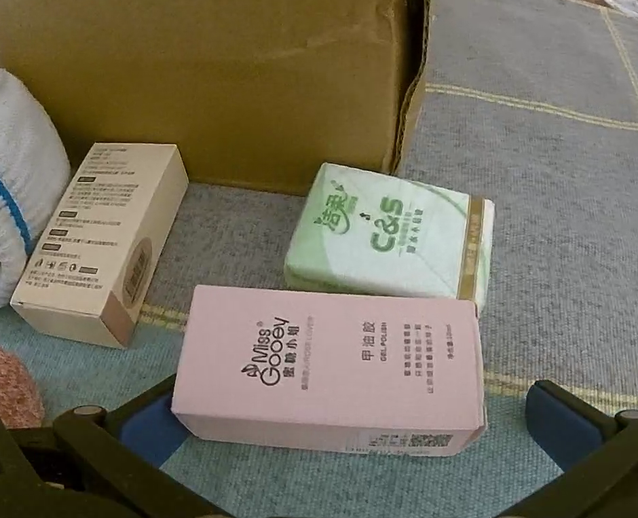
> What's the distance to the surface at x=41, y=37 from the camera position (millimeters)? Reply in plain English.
Close to 148 millimetres.
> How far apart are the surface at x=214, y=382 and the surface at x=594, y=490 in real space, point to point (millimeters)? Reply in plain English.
roughly 83 millimetres
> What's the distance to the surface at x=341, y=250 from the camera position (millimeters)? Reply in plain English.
Its depth is about 154 millimetres.
